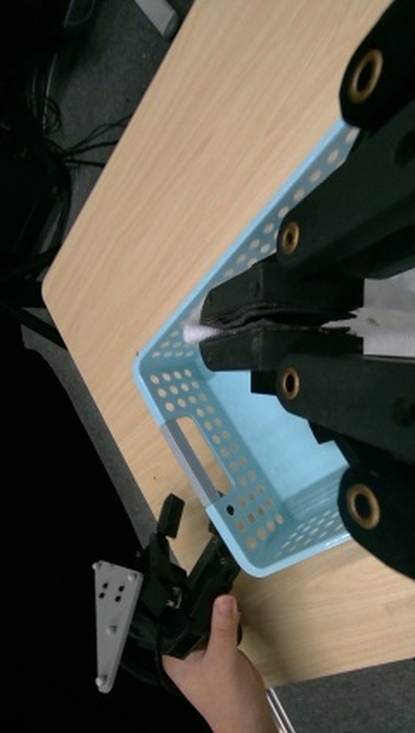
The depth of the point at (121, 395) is 19.4 in.
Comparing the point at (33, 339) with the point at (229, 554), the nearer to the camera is the point at (229, 554).
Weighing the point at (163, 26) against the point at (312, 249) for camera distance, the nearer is the point at (312, 249).
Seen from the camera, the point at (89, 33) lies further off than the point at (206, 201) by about 39.3 in.
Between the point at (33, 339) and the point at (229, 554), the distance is 54.9 in.
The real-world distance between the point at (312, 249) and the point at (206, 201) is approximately 14.0 in.
